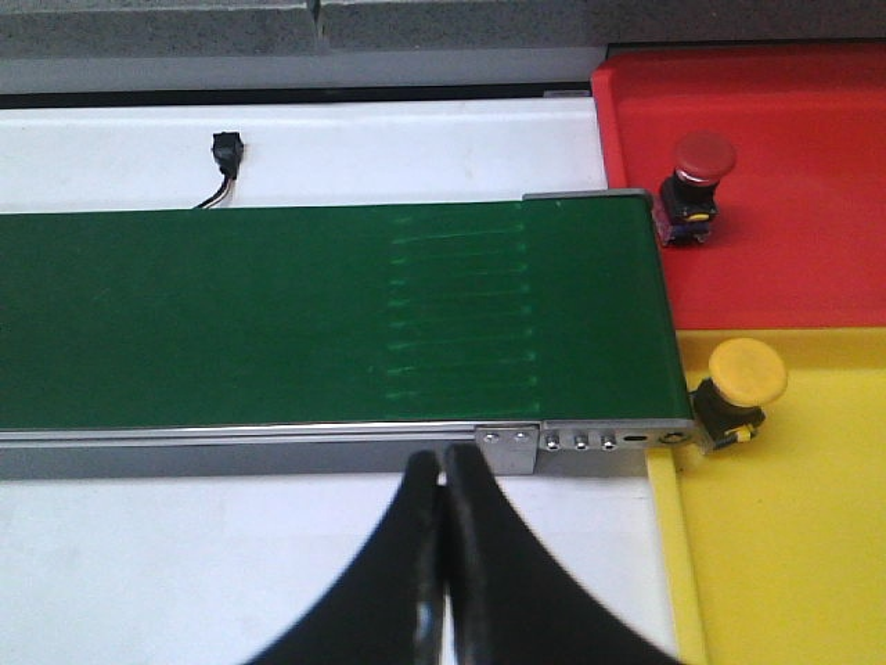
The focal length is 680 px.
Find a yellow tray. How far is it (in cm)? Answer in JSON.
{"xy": [773, 520], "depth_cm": 37.6}
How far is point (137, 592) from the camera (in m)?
0.377
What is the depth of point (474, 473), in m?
0.102
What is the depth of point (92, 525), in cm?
39.8
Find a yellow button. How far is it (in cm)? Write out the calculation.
Location: (749, 373)
Opposite edges: (714, 385), (780, 358)
Span in the image = √((780 - 714)² + (385 - 358)²) = 71 px
True span ≈ 3.6 cm
Distance from the camera = focal length · true span / span in the image = 680 · 3.6 / 71 = 34.5 cm
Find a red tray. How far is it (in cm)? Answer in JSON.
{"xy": [792, 256], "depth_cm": 47.2}
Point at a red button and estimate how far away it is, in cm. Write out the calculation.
Location: (702, 153)
Opposite edges: (674, 157), (735, 157)
Span in the image = 735 - 674 = 61 px
True span ≈ 3.6 cm
Distance from the camera = focal length · true span / span in the image = 680 · 3.6 / 61 = 40.1 cm
